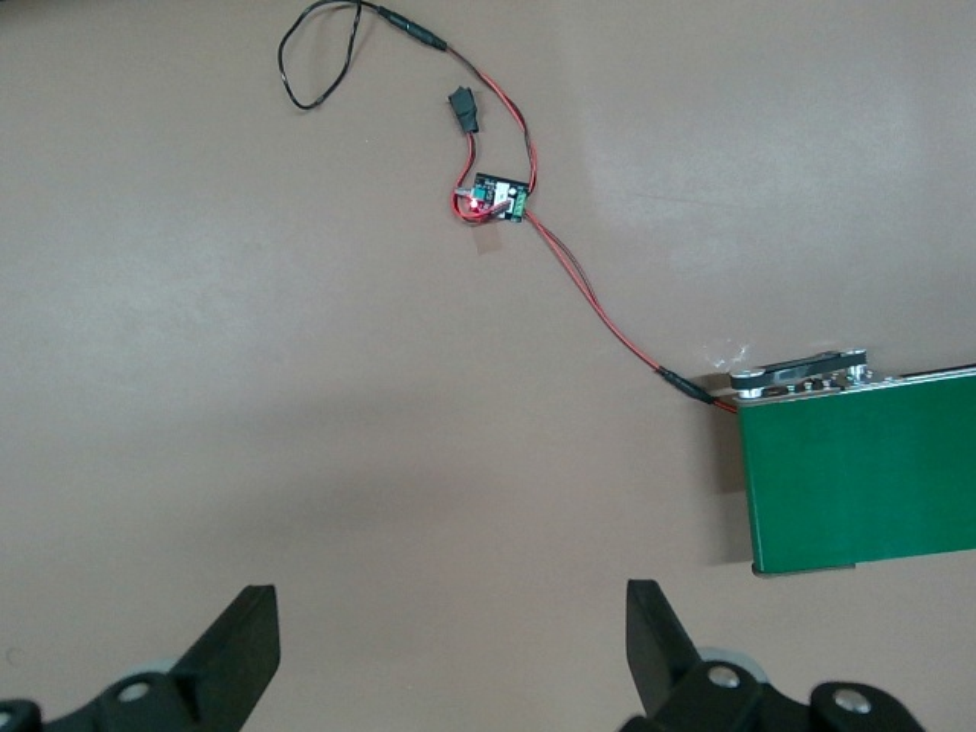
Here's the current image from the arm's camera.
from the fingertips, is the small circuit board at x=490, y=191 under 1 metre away yes
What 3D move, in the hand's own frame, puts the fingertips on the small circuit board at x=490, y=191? 0.7 cm to the right, 19.2 cm up and 38.5 cm forward
